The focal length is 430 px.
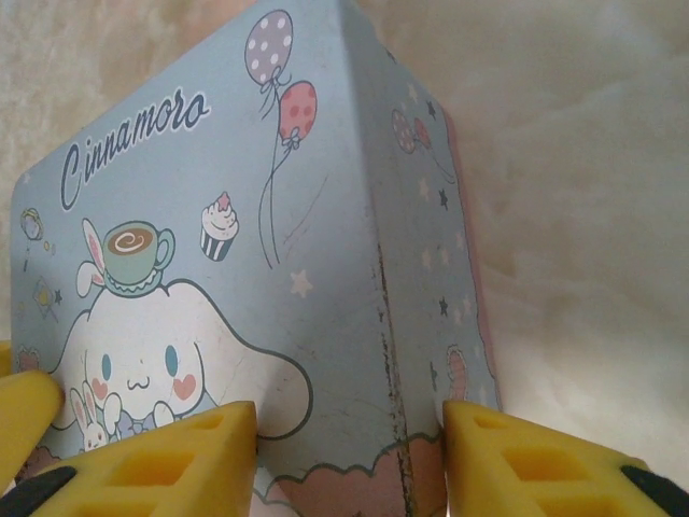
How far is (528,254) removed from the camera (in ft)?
0.440

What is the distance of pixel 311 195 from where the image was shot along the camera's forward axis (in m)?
0.087

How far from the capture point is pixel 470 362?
116 millimetres

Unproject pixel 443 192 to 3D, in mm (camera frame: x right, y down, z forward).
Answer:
(29, -21, 124)

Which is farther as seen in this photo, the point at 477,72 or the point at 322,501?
the point at 477,72

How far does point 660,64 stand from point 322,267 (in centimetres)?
11.4

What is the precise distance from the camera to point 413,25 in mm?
162

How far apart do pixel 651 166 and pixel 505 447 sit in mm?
95

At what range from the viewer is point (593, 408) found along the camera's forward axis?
0.398ft

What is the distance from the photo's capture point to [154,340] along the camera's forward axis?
114 millimetres

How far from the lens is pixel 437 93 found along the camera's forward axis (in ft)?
0.507

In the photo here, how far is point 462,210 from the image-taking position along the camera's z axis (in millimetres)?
139

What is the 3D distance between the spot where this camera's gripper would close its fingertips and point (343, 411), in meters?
0.015

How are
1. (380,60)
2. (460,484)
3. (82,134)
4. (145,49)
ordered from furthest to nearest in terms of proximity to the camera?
(145,49) > (82,134) > (380,60) > (460,484)

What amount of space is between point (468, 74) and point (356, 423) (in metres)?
0.126

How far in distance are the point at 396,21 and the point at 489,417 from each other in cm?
15.2

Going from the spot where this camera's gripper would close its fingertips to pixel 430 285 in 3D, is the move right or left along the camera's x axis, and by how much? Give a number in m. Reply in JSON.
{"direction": "right", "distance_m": 0.019}

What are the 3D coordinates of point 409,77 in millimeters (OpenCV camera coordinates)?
(18, -53, 119)

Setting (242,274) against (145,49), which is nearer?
(242,274)

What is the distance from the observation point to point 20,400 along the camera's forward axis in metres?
0.132

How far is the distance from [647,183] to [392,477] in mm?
106

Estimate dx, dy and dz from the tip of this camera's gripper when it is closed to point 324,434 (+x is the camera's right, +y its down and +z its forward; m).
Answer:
(-0.005, -0.002, -0.011)

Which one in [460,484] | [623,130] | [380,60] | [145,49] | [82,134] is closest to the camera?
[460,484]

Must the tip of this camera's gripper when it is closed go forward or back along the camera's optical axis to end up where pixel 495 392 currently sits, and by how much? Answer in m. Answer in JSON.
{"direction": "forward", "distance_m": 0.039}

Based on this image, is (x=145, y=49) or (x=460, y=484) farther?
(x=145, y=49)

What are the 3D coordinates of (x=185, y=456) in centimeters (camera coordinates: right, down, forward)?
(-2.6, 3.2, 7.0)
